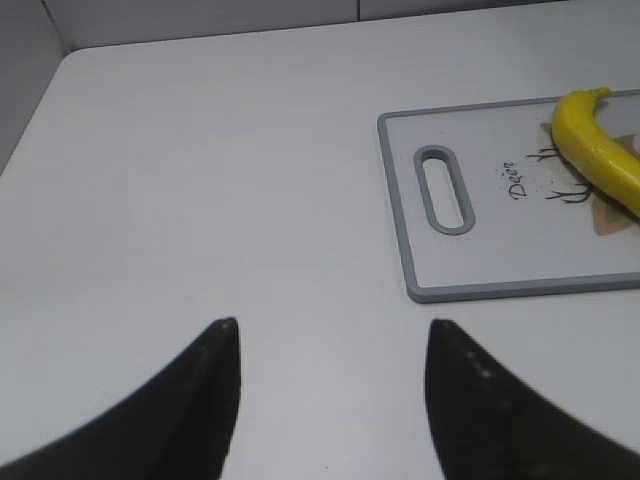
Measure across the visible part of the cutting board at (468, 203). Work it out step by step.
Real size ≈ 17.6 cm
Opposite edges: (393, 211), (599, 192)
Size in the image = √((599 − 393)² + (211 − 192)²) = 207 px
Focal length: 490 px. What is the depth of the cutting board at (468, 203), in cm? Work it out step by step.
Distance = focal length × real size ÷ size in the image = 490 × 17.6 ÷ 207 = 41.7 cm
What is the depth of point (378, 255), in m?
0.409
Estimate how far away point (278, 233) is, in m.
0.432
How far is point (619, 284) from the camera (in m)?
0.373
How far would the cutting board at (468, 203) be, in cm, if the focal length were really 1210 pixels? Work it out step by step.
Distance = focal length × real size ÷ size in the image = 1210 × 17.6 ÷ 207 = 102.9 cm
